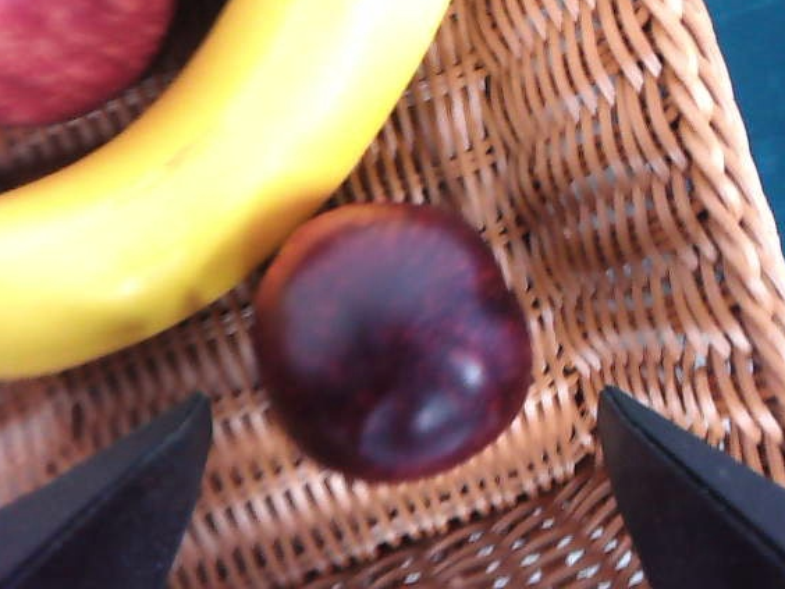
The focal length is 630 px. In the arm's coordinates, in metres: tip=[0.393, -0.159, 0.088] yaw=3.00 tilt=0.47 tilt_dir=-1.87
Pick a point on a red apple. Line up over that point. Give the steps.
Red apple: at (56, 11)
Spot straight below the gripper: (412, 407)
Gap right in the image ~ -0.065 m
Gap up in the image ~ 0.073 m
Image right, in the arm's axes = (cos(yaw), sin(yaw)) = (cos(3.00), sin(3.00)) = (-0.990, 0.141)
Image up, in the arm's axes = (-sin(yaw), cos(yaw)) = (-0.141, -0.990)
Move = gap right * image right + gap up * image up = -0.065 * (-0.990, 0.141) + 0.073 * (-0.141, -0.990) = (0.054, -0.081) m
New position = tip + move = (0.393, -0.159) + (0.054, -0.081) = (0.447, -0.240) m
Distance to move = sqrt(0.054**2 + (-0.081)**2) = 0.097 m
Already lined up (within 0.02 m)? 0.097 >= 0.02, so no
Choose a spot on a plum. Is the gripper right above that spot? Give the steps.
Plum: at (394, 337)
Spot straight below the gripper: (412, 407)
Gap right in the image ~ -0.004 m
Gap up in the image ~ 0.014 m
Image right, in the arm's axes = (cos(yaw), sin(yaw)) = (cos(3.00), sin(3.00)) = (-0.990, 0.141)
Image up, in the arm's axes = (-sin(yaw), cos(yaw)) = (-0.141, -0.990)
Move = gap right * image right + gap up * image up = -0.004 * (-0.990, 0.141) + 0.014 * (-0.141, -0.990) = (0.002, -0.014) m
New position = tip + move = (0.393, -0.159) + (0.002, -0.014) = (0.395, -0.173) m
Distance to move = sqrt(0.002**2 + (-0.014)**2) = 0.014 m
Lined up (within 0.02 m)? 0.014 < 0.02, so yes
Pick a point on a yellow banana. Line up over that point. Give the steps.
Yellow banana: at (187, 185)
Spot straight below the gripper: (412, 407)
Gap right in the image ~ -0.046 m
Gap up in the image ~ 0.045 m
Image right, in the arm's axes = (cos(yaw), sin(yaw)) = (cos(3.00), sin(3.00)) = (-0.990, 0.141)
Image up, in the arm's axes = (-sin(yaw), cos(yaw)) = (-0.141, -0.990)
Move = gap right * image right + gap up * image up = -0.046 * (-0.990, 0.141) + 0.045 * (-0.141, -0.990) = (0.039, -0.051) m
New position = tip + move = (0.393, -0.159) + (0.039, -0.051) = (0.432, -0.210) m
Distance to move = sqrt(0.039**2 + (-0.051)**2) = 0.064 m
Already lined up (within 0.02 m)? 0.064 >= 0.02, so no
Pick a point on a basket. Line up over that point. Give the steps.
Basket: at (621, 198)
Spot straight below the gripper: (412, 407)
Gap right in the image ~ 0.051 m
Gap up in the image ~ 0.045 m
Image right, in the arm's axes = (cos(yaw), sin(yaw)) = (cos(3.00), sin(3.00)) = (-0.990, 0.141)
Image up, in the arm's axes = (-sin(yaw), cos(yaw)) = (-0.141, -0.990)
Move = gap right * image right + gap up * image up = 0.051 * (-0.990, 0.141) + 0.045 * (-0.141, -0.990) = (-0.057, -0.037) m
New position = tip + move = (0.393, -0.159) + (-0.057, -0.037) = (0.336, -0.196) m
Distance to move = sqrt((-0.057)**2 + (-0.037)**2) = 0.068 m
Already lined up (within 0.02 m)? 0.068 >= 0.02, so no
